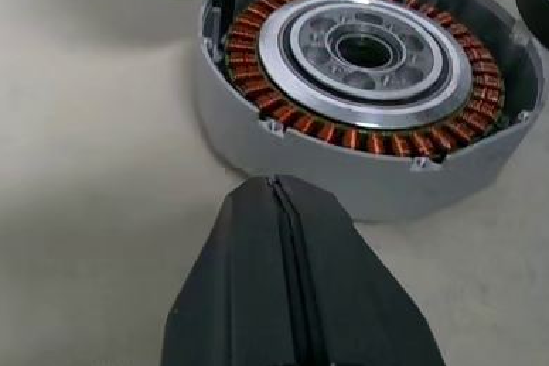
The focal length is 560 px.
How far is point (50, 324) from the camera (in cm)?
12.2
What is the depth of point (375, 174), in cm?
12.4
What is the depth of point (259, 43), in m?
0.156
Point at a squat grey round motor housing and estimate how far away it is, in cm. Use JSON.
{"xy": [381, 187], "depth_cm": 12.7}
